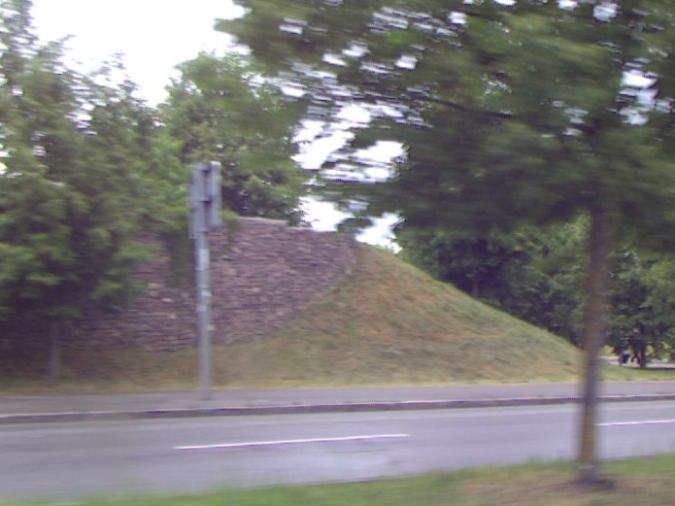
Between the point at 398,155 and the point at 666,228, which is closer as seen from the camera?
the point at 398,155

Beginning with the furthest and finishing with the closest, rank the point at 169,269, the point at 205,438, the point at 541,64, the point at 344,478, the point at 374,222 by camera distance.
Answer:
the point at 169,269, the point at 205,438, the point at 344,478, the point at 374,222, the point at 541,64

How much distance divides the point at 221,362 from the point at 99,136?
204 inches

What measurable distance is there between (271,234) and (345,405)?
26.8 ft

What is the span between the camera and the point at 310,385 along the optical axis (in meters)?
17.5

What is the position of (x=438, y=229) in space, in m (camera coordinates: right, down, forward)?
(0.79, -0.17, 7.36)

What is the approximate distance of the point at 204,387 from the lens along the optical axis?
15621mm

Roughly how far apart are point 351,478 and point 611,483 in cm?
205

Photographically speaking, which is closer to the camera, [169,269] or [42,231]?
[42,231]

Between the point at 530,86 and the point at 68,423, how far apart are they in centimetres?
853

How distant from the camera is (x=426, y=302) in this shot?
2382 centimetres

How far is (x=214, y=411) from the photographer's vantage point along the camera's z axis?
45.6ft

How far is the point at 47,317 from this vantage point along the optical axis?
1684cm

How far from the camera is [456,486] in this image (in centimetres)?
733

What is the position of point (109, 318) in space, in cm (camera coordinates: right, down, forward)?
(-469, 131, 1997)

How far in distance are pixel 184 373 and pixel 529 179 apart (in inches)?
562

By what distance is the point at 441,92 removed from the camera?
24.0 feet

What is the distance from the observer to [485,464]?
814 centimetres

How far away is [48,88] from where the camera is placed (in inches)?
681

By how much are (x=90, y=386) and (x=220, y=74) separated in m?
10.5

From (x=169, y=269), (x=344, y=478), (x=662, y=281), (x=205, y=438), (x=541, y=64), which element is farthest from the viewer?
(x=662, y=281)

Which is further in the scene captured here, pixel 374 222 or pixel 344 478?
pixel 344 478

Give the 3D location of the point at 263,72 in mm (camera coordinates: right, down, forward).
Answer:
(-531, -1269, 7142)
